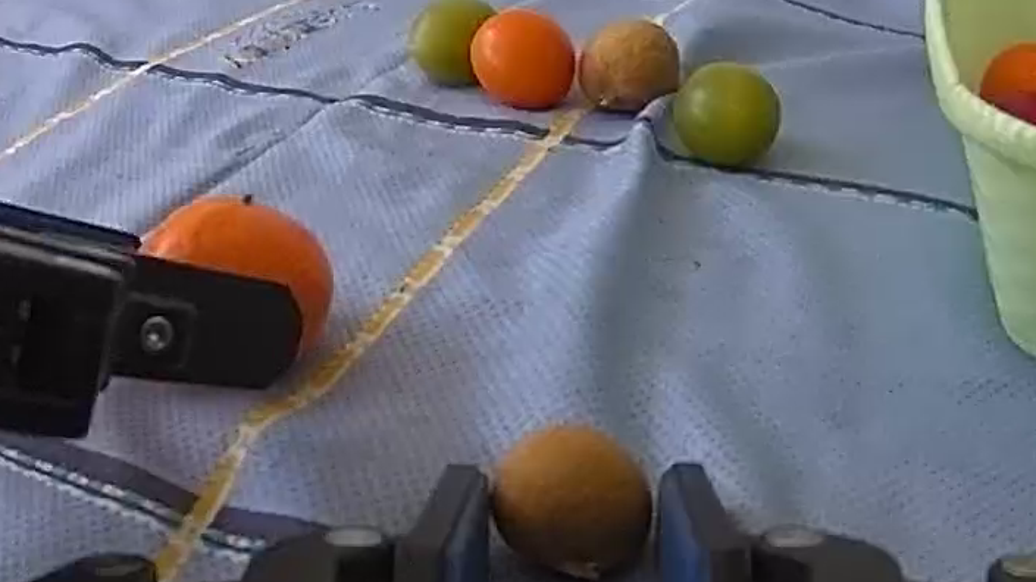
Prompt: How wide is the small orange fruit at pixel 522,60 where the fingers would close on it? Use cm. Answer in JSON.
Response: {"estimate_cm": 3.1}

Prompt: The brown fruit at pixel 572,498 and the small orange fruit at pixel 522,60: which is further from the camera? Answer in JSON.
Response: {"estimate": "small orange fruit"}

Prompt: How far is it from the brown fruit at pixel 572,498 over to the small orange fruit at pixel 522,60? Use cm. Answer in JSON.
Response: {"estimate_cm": 19.4}

